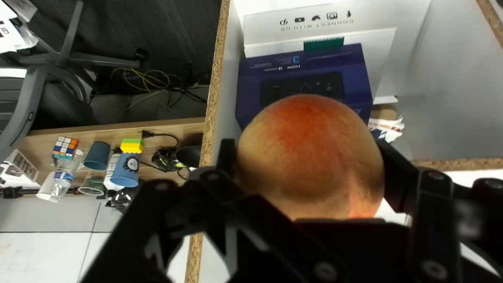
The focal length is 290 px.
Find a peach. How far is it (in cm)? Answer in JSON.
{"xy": [309, 162], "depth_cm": 12.8}
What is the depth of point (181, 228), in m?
0.114
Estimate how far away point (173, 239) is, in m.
0.112
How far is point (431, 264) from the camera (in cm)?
6.7
